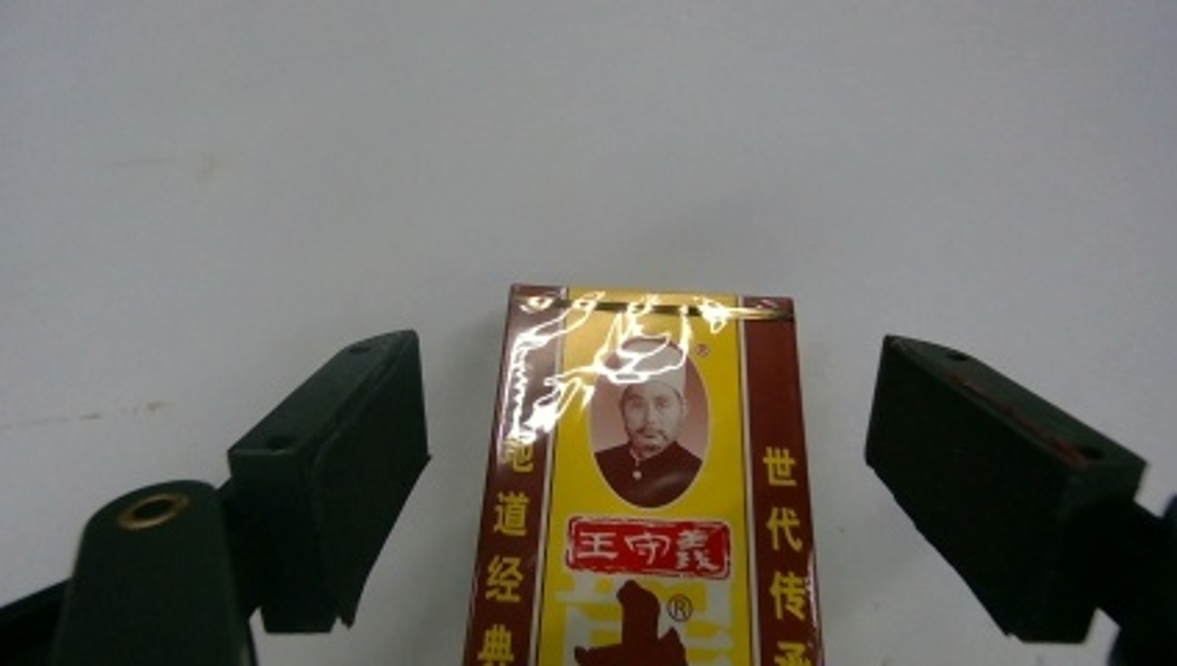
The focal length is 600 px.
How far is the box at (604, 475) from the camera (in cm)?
10.9
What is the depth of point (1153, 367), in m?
0.144
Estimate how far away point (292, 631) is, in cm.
6.9
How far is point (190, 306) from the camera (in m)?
0.150
